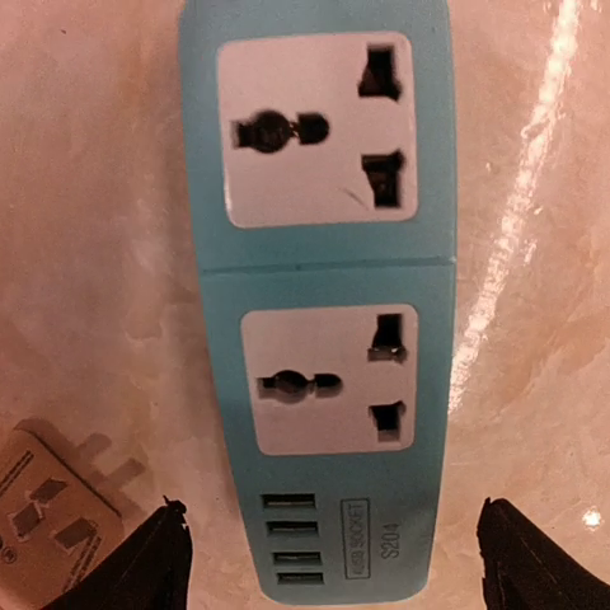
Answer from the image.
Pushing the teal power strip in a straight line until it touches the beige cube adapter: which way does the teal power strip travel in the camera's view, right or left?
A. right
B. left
B
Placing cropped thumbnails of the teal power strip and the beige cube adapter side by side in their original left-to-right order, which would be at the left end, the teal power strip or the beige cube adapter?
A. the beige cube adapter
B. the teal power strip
A
